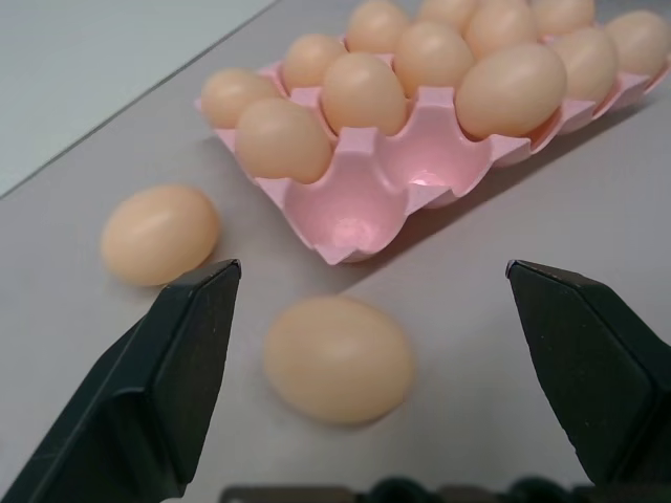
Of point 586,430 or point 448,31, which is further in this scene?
point 448,31

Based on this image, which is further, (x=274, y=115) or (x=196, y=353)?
(x=274, y=115)

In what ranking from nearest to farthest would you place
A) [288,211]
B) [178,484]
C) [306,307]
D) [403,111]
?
[178,484] → [306,307] → [288,211] → [403,111]

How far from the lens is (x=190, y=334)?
0.228ft

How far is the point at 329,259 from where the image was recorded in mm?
144

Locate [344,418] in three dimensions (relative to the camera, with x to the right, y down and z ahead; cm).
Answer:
(0.3, 4.9, 12.2)

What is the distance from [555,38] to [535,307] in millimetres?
201

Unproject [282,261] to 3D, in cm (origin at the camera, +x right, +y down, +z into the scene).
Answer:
(-2.3, 0.4, 17.9)

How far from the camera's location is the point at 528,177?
7.99 inches

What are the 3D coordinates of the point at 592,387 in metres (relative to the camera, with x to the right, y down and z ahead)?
(0.045, 0.023, 0.071)

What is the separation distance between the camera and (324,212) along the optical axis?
0.172 metres

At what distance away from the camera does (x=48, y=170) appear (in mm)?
228

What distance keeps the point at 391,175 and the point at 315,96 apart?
0.184 feet

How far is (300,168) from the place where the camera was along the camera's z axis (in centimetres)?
17.4

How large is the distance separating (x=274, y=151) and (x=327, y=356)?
0.093 meters

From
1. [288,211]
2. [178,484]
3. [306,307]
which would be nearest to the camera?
[178,484]

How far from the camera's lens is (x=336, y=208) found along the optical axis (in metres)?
0.173

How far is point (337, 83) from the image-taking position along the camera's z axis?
0.183 meters

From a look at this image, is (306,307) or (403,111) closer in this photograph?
(306,307)

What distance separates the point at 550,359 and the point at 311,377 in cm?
6.1

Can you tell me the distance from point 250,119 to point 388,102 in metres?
0.063

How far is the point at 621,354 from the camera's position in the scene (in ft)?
0.212

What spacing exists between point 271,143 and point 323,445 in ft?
0.379
